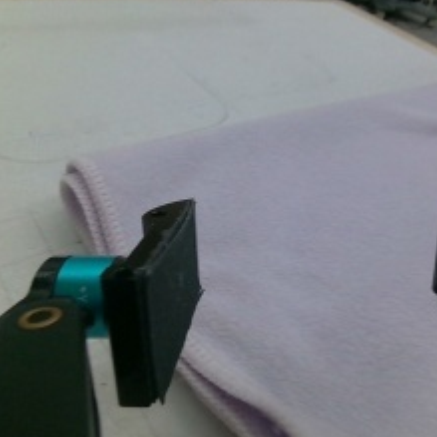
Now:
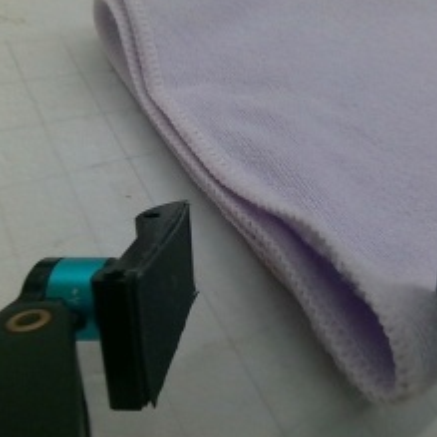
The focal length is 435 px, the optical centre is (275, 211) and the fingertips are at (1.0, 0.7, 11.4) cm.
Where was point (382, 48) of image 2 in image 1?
[334, 177]
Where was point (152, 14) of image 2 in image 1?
[115, 194]
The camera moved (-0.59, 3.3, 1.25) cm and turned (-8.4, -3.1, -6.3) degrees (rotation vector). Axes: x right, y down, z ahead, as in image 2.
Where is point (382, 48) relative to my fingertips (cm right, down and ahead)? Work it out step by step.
In image 1: (334, 177)
Lens distortion: small
Without the rotation = (334, 177) rotated by (8.4, 3.1, 6.3) degrees = (367, 119)
Disparity in y = 119 - 48 = 71 px
Pixels from centre = 119 - 211 = -92 px
Depth = (focal length · move down - pixels from centre · move ahead) / disparity = (435 · 3.3 - (-92) · 1.25) / 71 = (1435.5 - (-115)) / 71 = 1550.5 / 71 = 21.8 cm
Right of the camera = (x - centre x) · depth / focal length = (382 - 275) · 21.8 / 435 = 5.4 cm
Down from the camera = (y - centre y) · depth / focal length = (48 - 211) · 21.8 / 435 = -8.2 cm
From the fingertips = (right, down, depth) - fingertips = (5.4, -8.2, 21.8) - (1.0, 0.7, 11.4) = (4.4, -8.9, 10.4) cm
If I closed now, would that point be between the fingertips? no
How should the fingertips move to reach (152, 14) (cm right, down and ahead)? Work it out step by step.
In image 1: (115, 194)
Lens distortion: small
Without the rotation = (115, 194) rotated by (8.4, 3.1, 6.3) degrees = (145, 114)
Disparity in y = 114 - 14 = 100 px
Pixels from centre = 114 - 211 = -97 px
Depth = (focal length · move down - pixels from centre · move ahead) / disparity = (435 · 3.3 - (-97) · 1.25) / 100 = (1435.5 - (-121.25)) / 100 = 1556.75 / 100 = 15.6 cm
Right of the camera = (x - centre x) · depth / focal length = (152 - 275) · 15.6 / 435 = -4.4 cm
Down from the camera = (y - centre y) · depth / focal length = (14 - 211) · 15.6 / 435 = -7.1 cm
From the fingertips = (right, down, depth) - fingertips = (-4.4, -7.1, 15.6) - (1.0, 0.7, 11.4) = (-5.4, -7.8, 4.2) cm
If I closed now, would that point be between the fingertips? no
